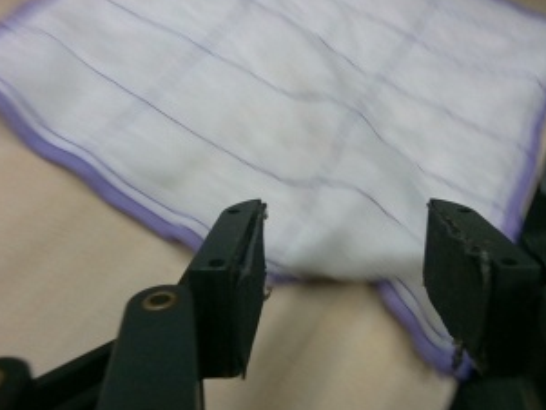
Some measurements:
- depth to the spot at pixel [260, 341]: 135 millimeters.
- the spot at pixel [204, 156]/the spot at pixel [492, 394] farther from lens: The spot at pixel [492, 394].
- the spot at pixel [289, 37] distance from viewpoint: 217 millimeters.
